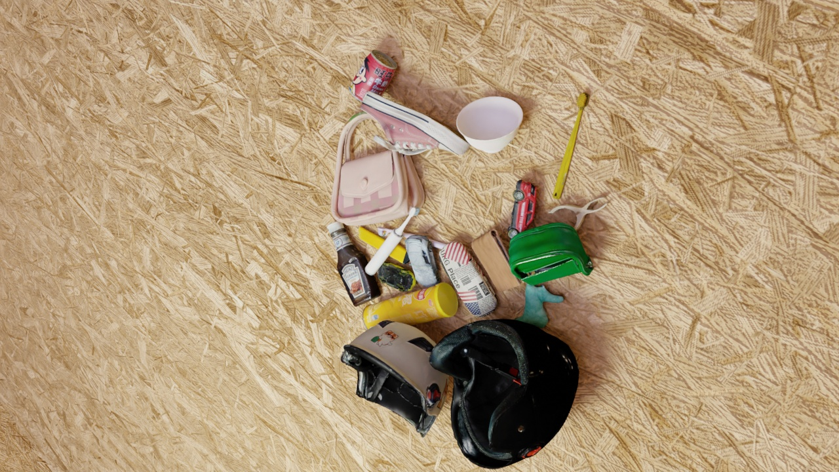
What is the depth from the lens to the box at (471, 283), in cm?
120.0
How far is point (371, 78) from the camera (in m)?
1.188
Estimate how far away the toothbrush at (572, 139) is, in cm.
104.9
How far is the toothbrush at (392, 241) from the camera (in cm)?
125.8
